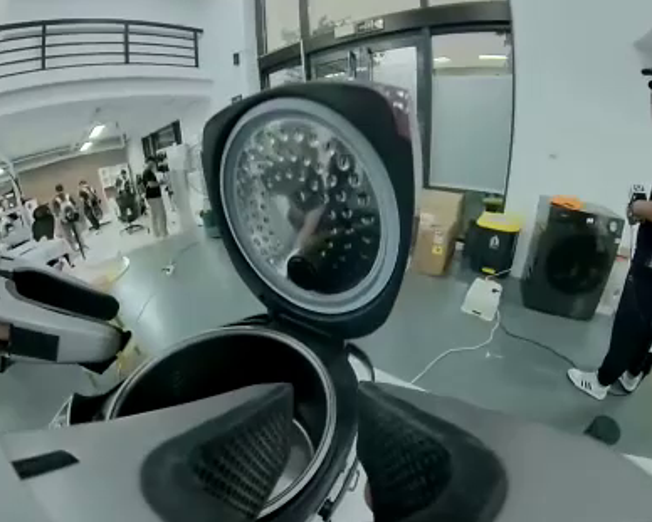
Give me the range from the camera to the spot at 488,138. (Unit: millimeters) 2227
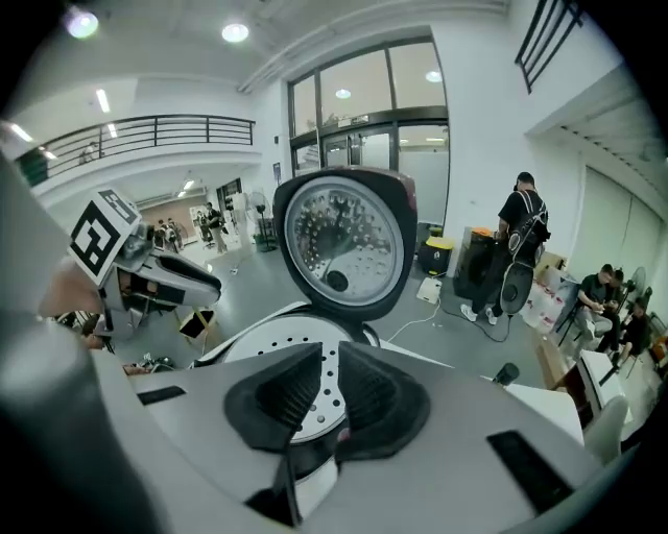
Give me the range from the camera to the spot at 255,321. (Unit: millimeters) 1585
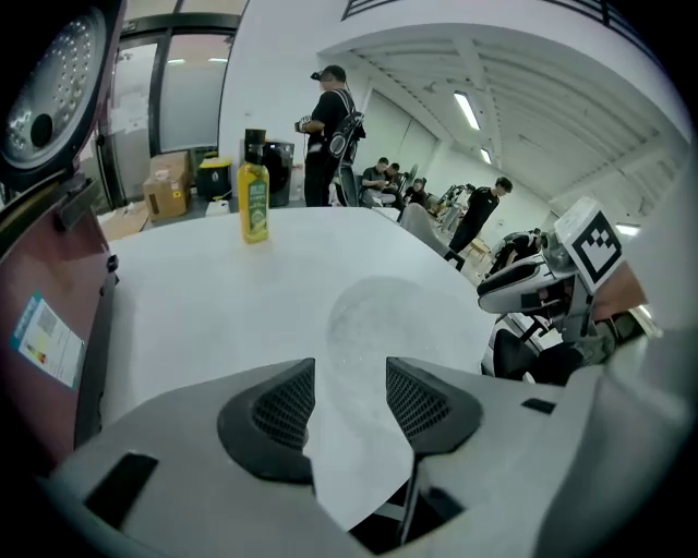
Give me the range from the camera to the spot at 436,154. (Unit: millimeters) 4261
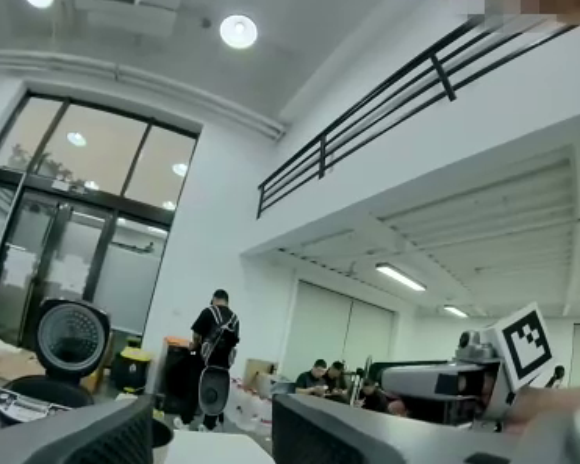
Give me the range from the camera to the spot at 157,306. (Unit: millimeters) 2824
